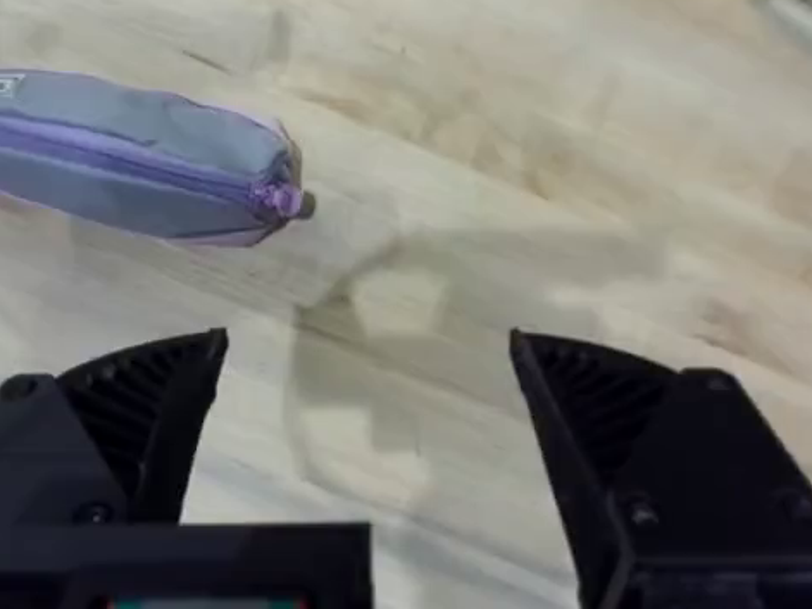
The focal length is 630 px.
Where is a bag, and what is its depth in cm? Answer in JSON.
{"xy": [154, 163], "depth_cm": 31.1}
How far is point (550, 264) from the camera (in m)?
0.401
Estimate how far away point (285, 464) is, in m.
0.412
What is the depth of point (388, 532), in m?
0.413
